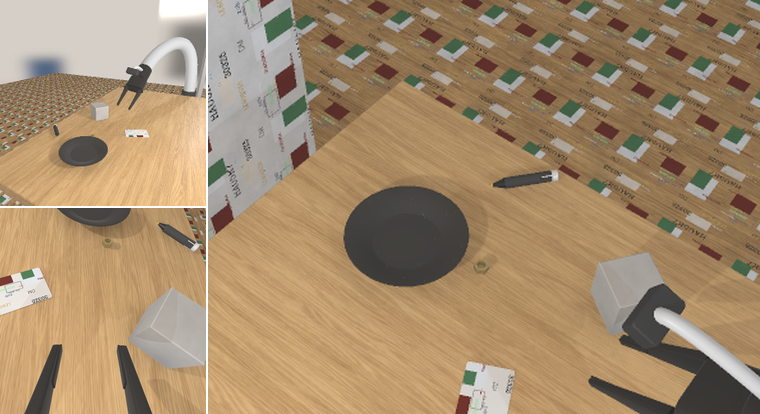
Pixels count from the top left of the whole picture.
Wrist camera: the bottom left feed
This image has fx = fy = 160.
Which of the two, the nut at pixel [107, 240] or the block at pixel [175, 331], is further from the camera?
nut
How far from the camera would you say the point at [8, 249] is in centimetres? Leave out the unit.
22.9
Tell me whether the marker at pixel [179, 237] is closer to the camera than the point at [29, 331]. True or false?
False.
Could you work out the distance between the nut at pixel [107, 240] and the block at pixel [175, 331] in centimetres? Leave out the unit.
19.4
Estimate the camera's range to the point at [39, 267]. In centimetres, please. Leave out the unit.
22.9
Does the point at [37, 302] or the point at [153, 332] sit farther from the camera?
point at [37, 302]
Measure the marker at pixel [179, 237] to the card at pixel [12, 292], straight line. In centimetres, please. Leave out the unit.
31.0
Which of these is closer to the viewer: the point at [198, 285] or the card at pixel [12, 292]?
card at pixel [12, 292]
